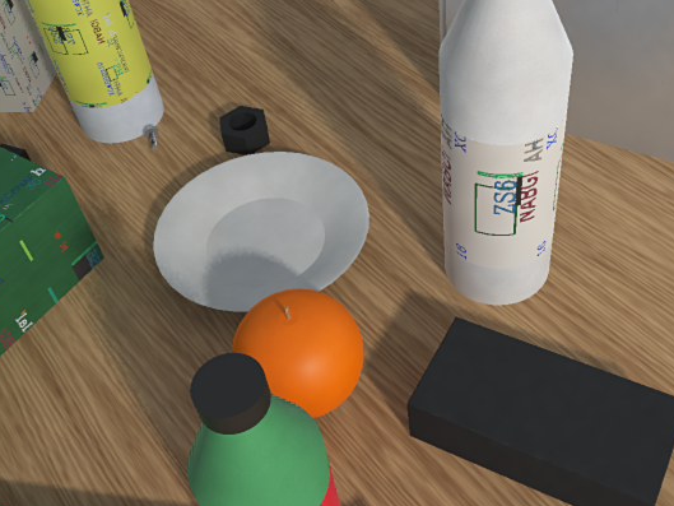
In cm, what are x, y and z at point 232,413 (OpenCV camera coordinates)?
(-4.0, 6.2, 32.7)

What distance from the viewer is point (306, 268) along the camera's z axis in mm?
628

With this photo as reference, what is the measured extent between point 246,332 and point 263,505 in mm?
169

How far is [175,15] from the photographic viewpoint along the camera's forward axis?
2.892ft

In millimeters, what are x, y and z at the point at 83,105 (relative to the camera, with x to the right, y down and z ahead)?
(-216, -126, 727)

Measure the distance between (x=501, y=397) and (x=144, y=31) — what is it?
0.567 metres

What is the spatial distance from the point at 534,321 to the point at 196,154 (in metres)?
0.328

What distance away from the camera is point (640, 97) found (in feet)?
2.086

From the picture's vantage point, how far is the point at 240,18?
2.840ft

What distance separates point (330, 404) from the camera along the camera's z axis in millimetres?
514

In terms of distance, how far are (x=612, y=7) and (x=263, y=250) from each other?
312 mm

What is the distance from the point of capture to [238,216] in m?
0.672

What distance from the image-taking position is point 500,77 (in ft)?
1.470

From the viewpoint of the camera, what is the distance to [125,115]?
2.416ft

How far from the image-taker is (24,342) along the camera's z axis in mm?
618

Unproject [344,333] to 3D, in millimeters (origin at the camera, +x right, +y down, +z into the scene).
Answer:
(5, 49, 512)
